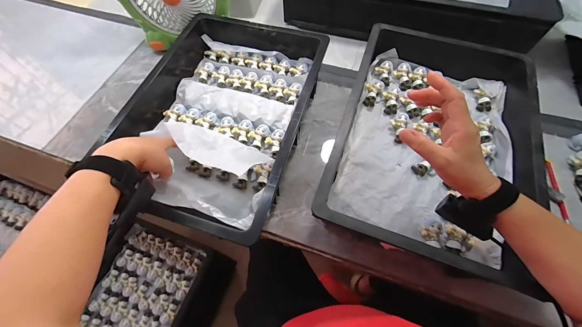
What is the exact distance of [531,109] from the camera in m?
0.43

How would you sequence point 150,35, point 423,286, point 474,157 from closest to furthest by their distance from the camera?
point 474,157
point 423,286
point 150,35

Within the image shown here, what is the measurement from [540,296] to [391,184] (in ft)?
0.75

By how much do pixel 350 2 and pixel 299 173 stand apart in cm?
41.7

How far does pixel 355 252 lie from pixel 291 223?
0.381ft

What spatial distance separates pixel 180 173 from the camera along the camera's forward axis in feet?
1.50

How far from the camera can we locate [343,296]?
86.2 cm

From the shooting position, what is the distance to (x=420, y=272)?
0.39 meters

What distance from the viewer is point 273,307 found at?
1.892 feet

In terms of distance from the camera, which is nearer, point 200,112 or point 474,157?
point 474,157

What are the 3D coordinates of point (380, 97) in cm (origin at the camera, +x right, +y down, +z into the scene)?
(19.5, -14.3, 54.7)

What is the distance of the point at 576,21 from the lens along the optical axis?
1.536 feet

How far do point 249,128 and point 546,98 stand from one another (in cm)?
63.4

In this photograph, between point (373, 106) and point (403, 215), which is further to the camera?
point (373, 106)

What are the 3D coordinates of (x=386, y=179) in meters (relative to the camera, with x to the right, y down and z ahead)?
(0.176, 0.030, 0.462)

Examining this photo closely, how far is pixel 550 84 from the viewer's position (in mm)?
535

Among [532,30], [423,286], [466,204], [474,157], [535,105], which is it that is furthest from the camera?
[532,30]

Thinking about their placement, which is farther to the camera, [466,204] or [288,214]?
[288,214]

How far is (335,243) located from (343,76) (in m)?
0.40

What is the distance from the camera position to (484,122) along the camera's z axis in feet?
1.58

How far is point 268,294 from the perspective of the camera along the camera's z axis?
0.59m

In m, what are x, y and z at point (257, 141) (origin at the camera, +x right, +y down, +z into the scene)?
(-0.064, -0.042, 0.486)

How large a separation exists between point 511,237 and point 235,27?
0.63m
